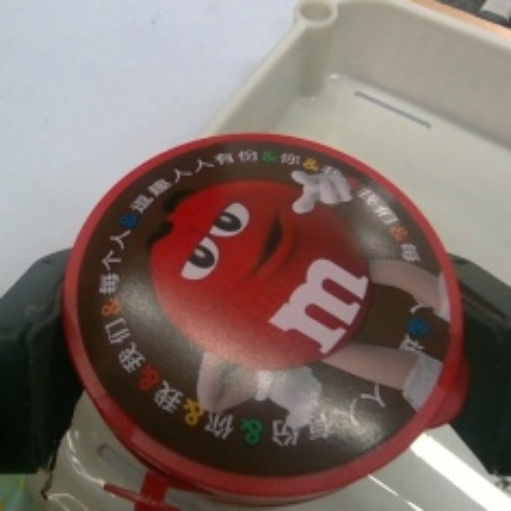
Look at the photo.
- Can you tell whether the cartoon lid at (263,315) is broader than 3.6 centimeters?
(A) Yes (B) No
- (A) Yes
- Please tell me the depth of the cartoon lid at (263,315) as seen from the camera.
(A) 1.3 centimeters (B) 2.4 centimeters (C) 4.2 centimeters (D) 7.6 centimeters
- (D) 7.6 centimeters
